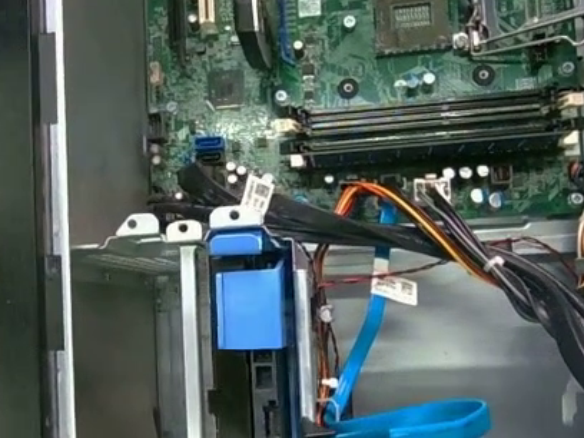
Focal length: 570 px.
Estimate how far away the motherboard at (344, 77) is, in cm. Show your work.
Physical span: about 24.6 cm
Opposite edges: (148, 77), (580, 77)
Span in pixels = 580 - 148 = 432 px
Depth = focal length * physical span / span in pixels = 570 * 24.6 / 432 = 32.5 cm
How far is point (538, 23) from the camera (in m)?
0.296
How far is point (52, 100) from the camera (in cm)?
19.2
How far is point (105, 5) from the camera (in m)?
0.272
